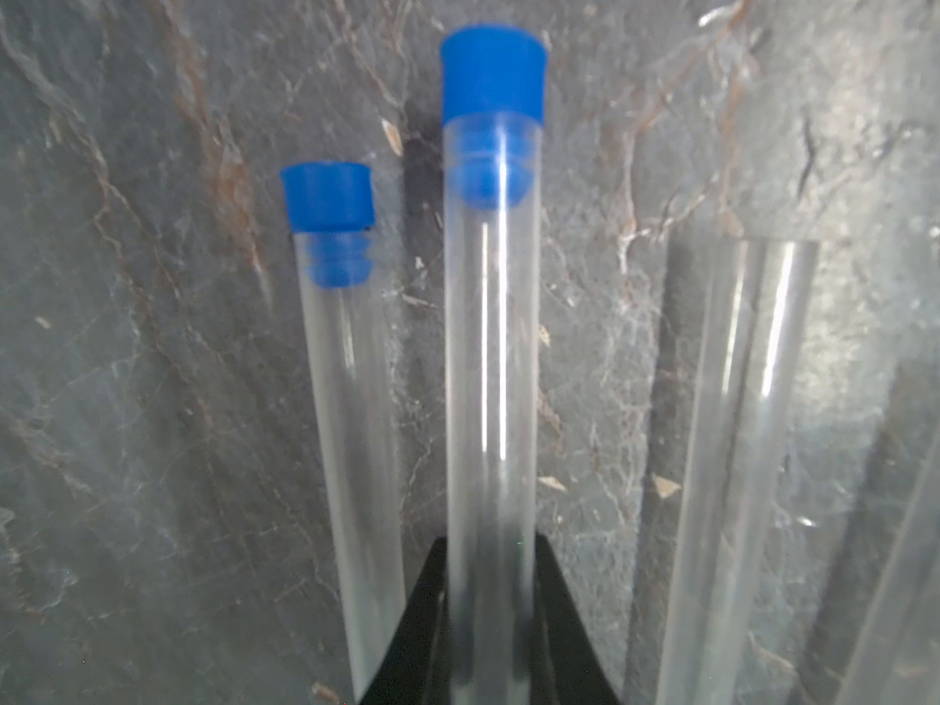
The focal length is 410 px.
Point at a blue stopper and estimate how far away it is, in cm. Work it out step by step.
Pixel: (334, 250)
Edges: (291, 228), (374, 219)
Span in pixels = √((374 - 291)² + (228 - 219)²) = 83 px
True span ≈ 1.5 cm
Depth = focal length × true span / span in pixels = 410 × 1.5 / 83 = 7.4 cm
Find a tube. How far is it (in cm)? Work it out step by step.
Pixel: (759, 288)
Edges: (686, 465), (776, 480)
Span in pixels = √((776 - 686)² + (480 - 465)²) = 91 px
True span ≈ 1.8 cm
Depth = focal length × true span / span in pixels = 410 × 1.8 / 91 = 8.1 cm
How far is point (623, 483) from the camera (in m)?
0.09
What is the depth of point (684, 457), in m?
0.09
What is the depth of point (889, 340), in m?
0.07
